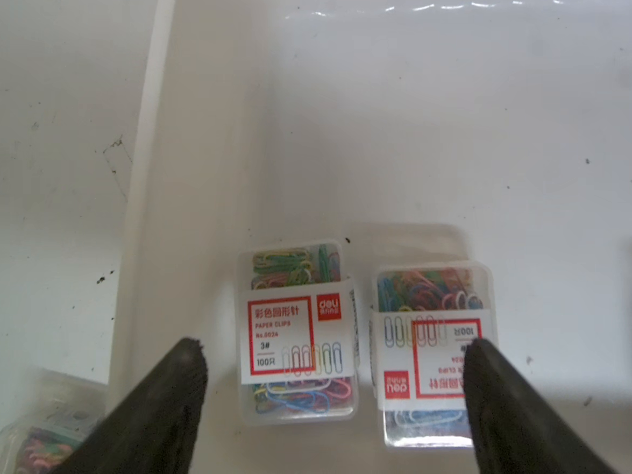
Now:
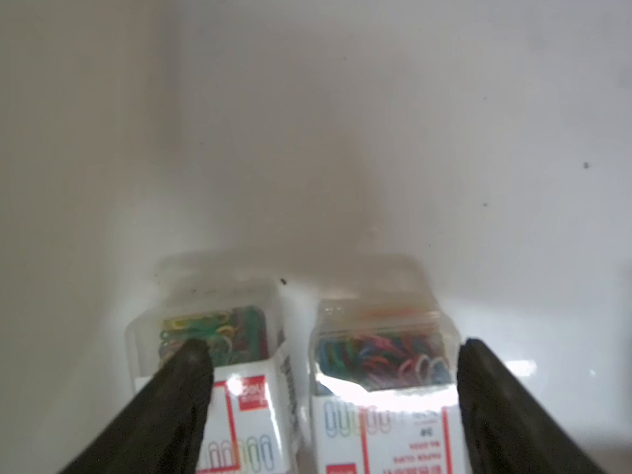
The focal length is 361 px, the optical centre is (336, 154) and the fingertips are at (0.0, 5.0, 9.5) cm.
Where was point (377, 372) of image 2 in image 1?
[424, 304]
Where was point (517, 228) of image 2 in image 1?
[534, 205]
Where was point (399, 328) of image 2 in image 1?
[442, 269]
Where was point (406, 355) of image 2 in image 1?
[447, 292]
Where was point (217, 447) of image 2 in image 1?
[298, 350]
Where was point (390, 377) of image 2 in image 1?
[435, 307]
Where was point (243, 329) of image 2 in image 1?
[320, 264]
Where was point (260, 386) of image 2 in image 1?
[335, 302]
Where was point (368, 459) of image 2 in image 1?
[418, 367]
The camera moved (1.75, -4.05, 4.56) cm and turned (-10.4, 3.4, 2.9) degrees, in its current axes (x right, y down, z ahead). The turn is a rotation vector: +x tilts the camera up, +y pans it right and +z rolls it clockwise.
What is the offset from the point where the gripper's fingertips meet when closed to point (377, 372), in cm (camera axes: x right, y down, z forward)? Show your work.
Same point in image 1: (424, 304)
Lens distortion: small
With the camera's turn undone = (424, 304) rotated by (10.4, -3.4, -2.9) degrees = (403, 227)
Parallax in y = 227 - 372 = -145 px
Pixels from centre = 227 - 154 = 73 px
Depth = (focal length * move down - pixels from centre * move ahead) / parallax = (361 * (-4.05) - 73 * 4.56) / (-145) = (-1462.05 - 332.88) / (-145) = -1794.93 / (-145) = 12.4 cm
Right of the camera: about 1.4 cm
Down from the camera: about 7.1 cm
Offset = (right, down, depth) - fingertips = (1.4, 7.1, 12.4) - (0.0, 5.0, 9.5) = (1.4, 2.1, 2.9) cm
Between the fingers? no
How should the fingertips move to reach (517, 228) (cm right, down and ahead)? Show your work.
Same point in image 1: (534, 205)
Lens distortion: small
With the camera's turn undone = (534, 205) rotated by (10.4, -3.4, -2.9) degrees = (506, 129)
Parallax in y = 129 - 228 = -99 px
Pixels from centre = 129 - 154 = -25 px
Depth = (focal length * move down - pixels from centre * move ahead) / parallax = (361 * (-4.05) - (-25) * 4.56) / (-99) = (-1462.05 - (-114)) / (-99) = -1348.05 / (-99) = 13.6 cm
Right of the camera: about 6.8 cm
Down from the camera: about 2.6 cm
Offset = (right, down, depth) - fingertips = (6.8, 2.6, 13.6) - (0.0, 5.0, 9.5) = (6.8, -2.4, 4.1) cm
Between the fingers? no
